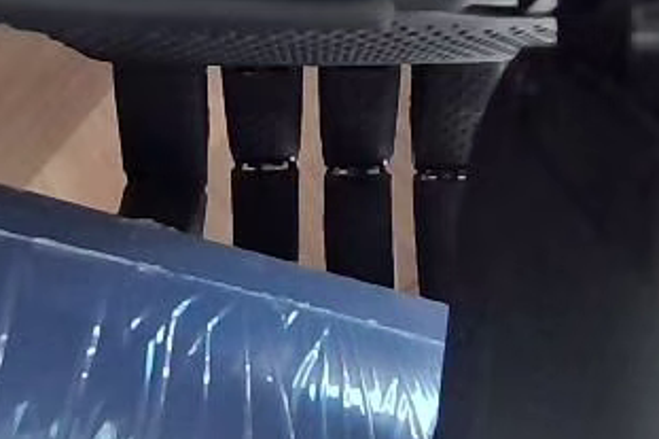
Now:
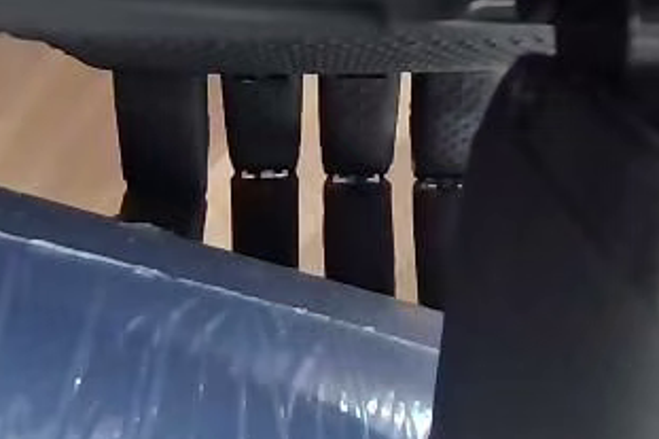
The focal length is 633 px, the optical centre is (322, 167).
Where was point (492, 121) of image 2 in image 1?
on the gripper
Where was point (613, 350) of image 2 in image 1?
on the gripper
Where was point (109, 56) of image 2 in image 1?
on the gripper
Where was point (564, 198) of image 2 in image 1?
on the gripper
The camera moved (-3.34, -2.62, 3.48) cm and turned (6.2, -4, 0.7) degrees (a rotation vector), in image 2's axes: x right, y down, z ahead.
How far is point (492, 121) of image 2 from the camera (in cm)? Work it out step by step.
Same point in image 1: it moves with the camera, so can't triangulate
Depth ≈ 6.1 cm
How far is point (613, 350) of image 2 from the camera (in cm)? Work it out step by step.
Same point in image 1: it moves with the camera, so can't triangulate
Depth ≈ 4.5 cm
